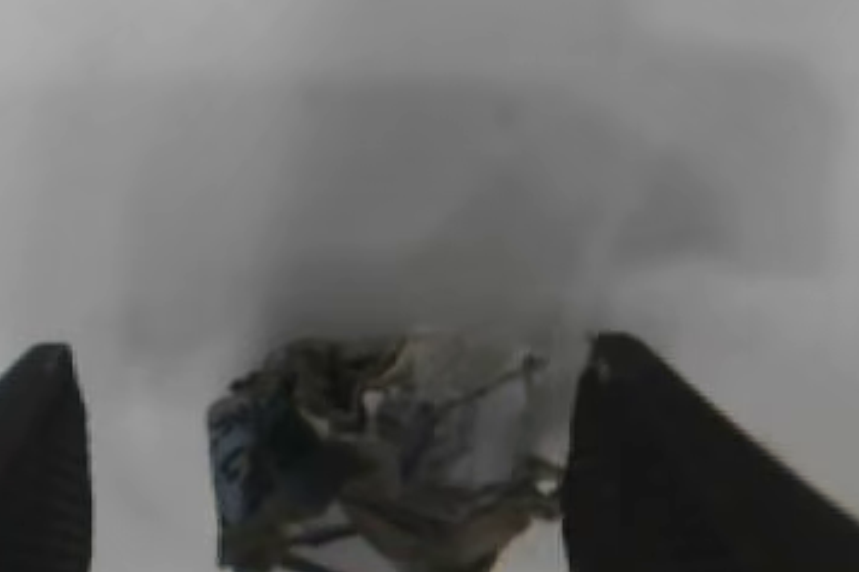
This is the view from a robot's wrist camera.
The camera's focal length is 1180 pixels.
Where's the crumpled paper scrap near (x=377, y=474) relative to you, gripper frame, all three ways, in cm? A rough figure will do. Positive means right and down and forward. -> [1, 0, -1]
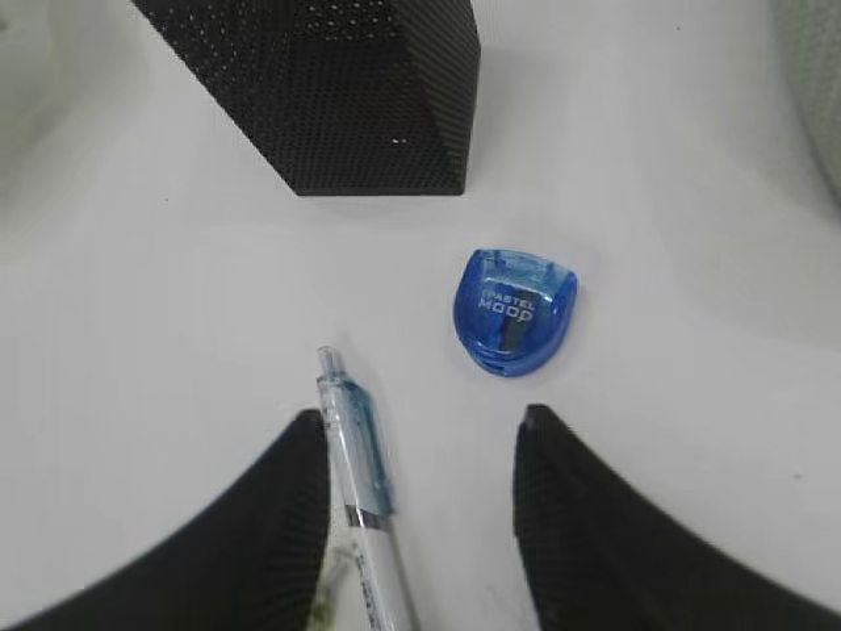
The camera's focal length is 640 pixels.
Where's the pen holder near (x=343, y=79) relative to you, gripper frame, all three ways, in cm? A rough figure will do. Use signs: + is right and down and forward. -> [-2, -5, 10]
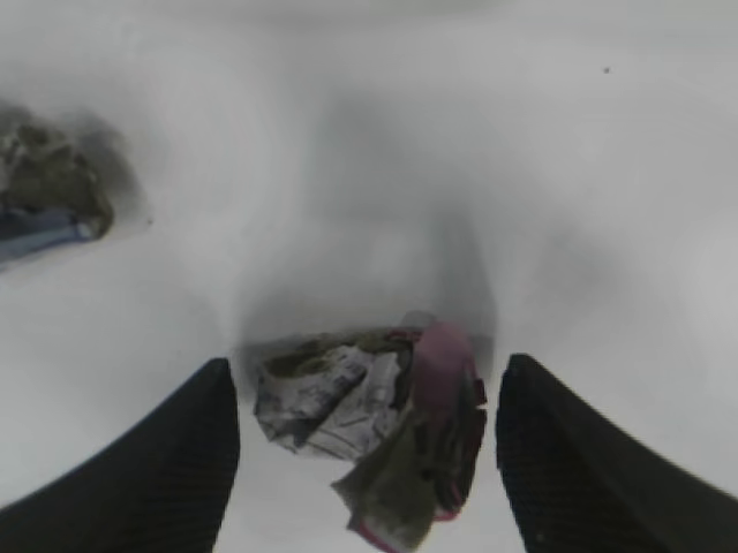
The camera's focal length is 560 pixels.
Where's the paper wad near (x=366, y=431) relative to you, gripper frame, all three ways, in cm? A rough figure will do. Count right and down and forward as positive. -> [0, 1, 0]
